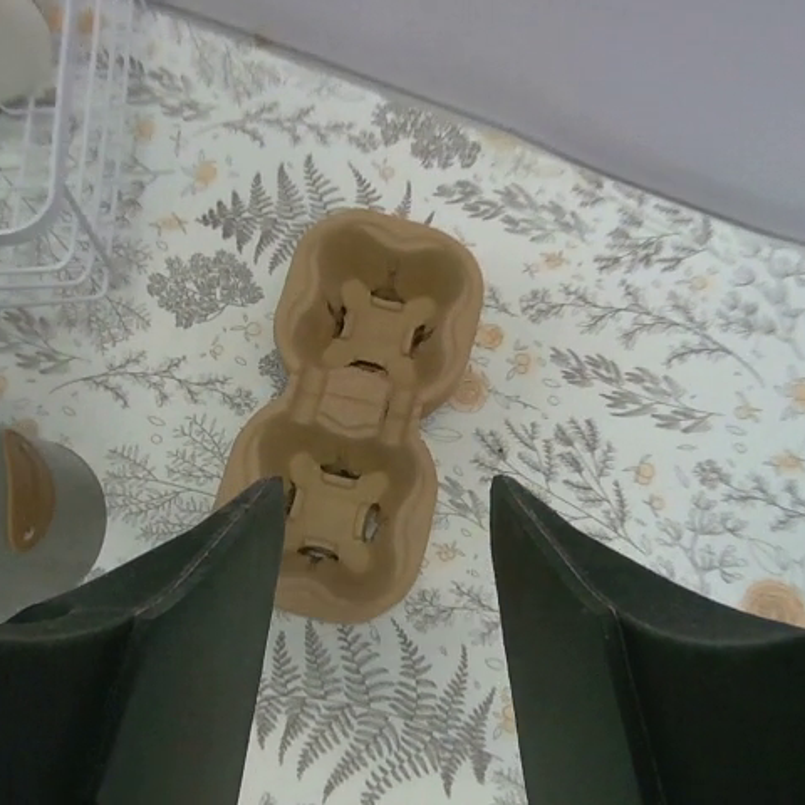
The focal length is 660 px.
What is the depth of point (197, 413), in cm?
40.8
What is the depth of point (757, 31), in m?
0.344
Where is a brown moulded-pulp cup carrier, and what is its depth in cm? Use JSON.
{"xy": [378, 314], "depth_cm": 39.4}
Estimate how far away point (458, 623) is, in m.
0.376
